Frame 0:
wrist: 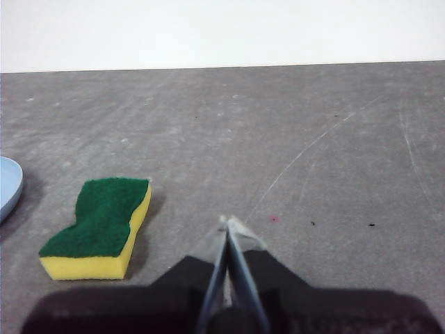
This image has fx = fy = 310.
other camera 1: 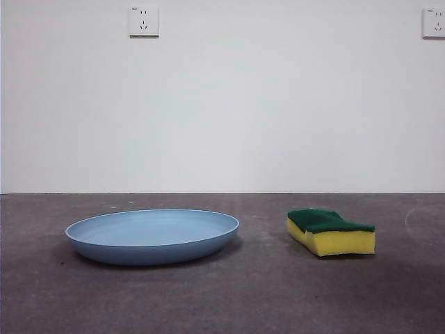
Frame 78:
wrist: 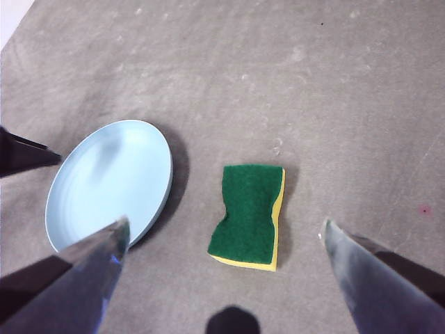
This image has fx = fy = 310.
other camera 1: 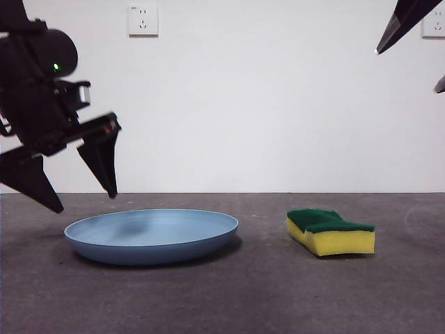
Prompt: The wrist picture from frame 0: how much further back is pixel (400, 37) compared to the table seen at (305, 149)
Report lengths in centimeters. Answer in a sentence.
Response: How much farther pixel (400, 37) is than the table seen at (305, 149) from the camera: 26.3 centimeters.

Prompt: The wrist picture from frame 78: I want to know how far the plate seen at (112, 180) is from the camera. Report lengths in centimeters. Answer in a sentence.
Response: Along the camera's viewing axis, the plate seen at (112, 180) is 44.6 centimeters out.

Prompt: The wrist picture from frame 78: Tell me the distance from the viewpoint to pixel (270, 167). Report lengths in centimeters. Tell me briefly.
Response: From the lens, pixel (270, 167) is about 32.5 centimeters away.

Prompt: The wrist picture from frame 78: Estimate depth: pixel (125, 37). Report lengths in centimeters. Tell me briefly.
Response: Pixel (125, 37) lies at roughly 60.2 centimeters from the camera.

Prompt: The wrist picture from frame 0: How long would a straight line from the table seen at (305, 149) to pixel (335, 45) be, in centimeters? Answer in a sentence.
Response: A straight line from the table seen at (305, 149) to pixel (335, 45) would be 40.5 centimeters long.

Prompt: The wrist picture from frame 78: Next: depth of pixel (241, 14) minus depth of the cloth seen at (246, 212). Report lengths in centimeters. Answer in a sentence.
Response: How much farther pixel (241, 14) is than the cloth seen at (246, 212) from the camera: 18.6 centimeters.

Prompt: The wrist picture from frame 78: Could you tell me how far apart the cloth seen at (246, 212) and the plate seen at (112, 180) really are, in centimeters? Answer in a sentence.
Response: A straight line from the cloth seen at (246, 212) to the plate seen at (112, 180) would be 22.7 centimeters long.

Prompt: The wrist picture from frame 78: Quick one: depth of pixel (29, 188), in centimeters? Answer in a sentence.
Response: As far as I can tell, pixel (29, 188) is 52.0 centimeters from the camera.

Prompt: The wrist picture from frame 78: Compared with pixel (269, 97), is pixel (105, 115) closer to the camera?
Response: nope

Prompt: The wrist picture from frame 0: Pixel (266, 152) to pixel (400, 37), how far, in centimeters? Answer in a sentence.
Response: A string stretched from pixel (266, 152) to pixel (400, 37) would measure 48.7 centimeters.

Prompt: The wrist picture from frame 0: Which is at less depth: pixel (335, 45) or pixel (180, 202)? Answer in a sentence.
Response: Looking at pixel (335, 45) and pixel (180, 202), the camera sits closer to pixel (180, 202).

